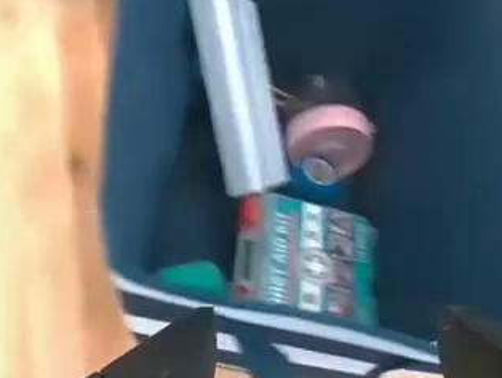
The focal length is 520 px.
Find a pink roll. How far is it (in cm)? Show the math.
Pixel: (331, 128)
Endpoints: (289, 126), (372, 150)
Apparent span = √((372 - 289)² + (150 - 126)²) = 86 px
True span ≈ 8.8 cm
Distance from the camera = focal length · true span / apparent span = 520 · 8.8 / 86 = 53.2 cm
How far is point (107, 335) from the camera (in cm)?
46.2
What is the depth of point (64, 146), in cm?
51.8
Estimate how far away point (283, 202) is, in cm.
48.5
